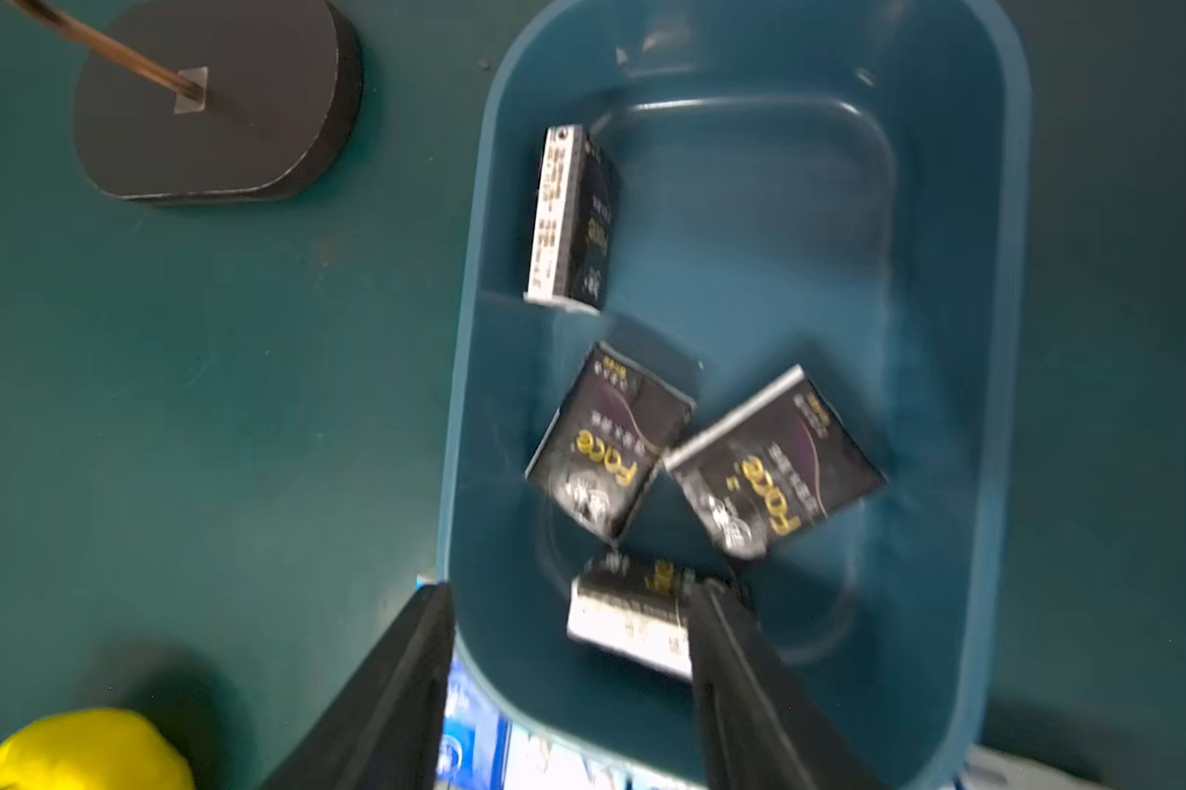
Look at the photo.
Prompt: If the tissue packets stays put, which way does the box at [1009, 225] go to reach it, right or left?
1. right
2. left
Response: 2

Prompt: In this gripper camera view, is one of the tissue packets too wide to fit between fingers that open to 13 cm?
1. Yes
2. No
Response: 2

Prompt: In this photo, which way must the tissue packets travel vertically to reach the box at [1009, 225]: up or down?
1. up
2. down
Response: 1

